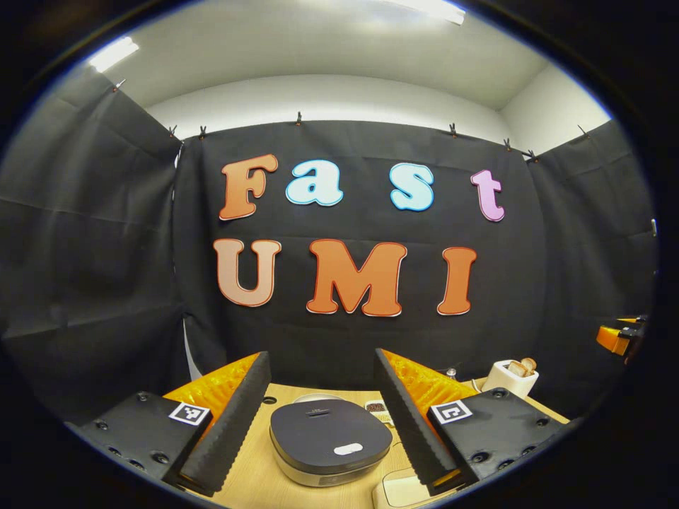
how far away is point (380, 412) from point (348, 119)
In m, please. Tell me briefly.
About 1.397 m apart.

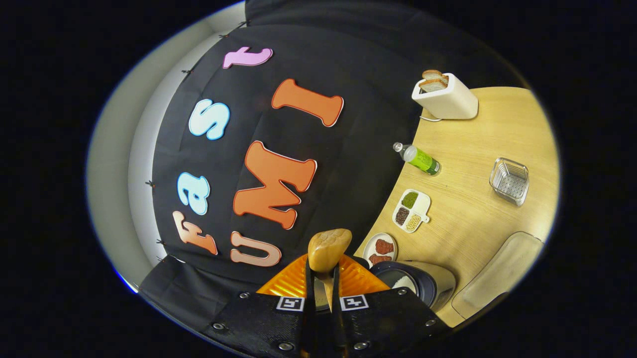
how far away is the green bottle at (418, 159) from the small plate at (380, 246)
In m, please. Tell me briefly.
About 0.453 m apart.

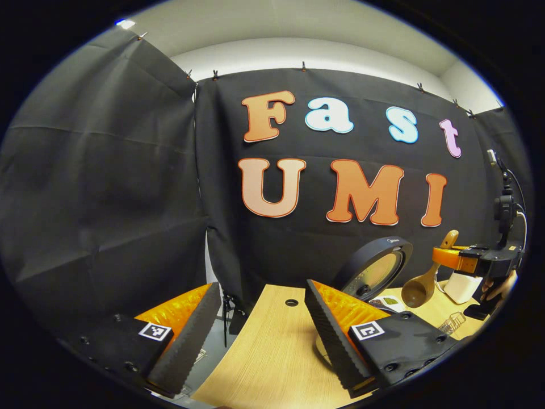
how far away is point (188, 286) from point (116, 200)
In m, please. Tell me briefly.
About 0.589 m apart.

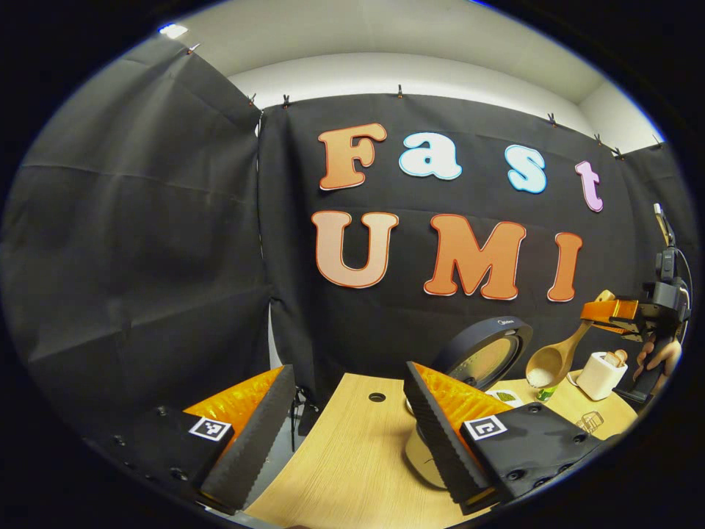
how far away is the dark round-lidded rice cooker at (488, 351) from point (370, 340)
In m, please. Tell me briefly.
About 0.594 m apart.

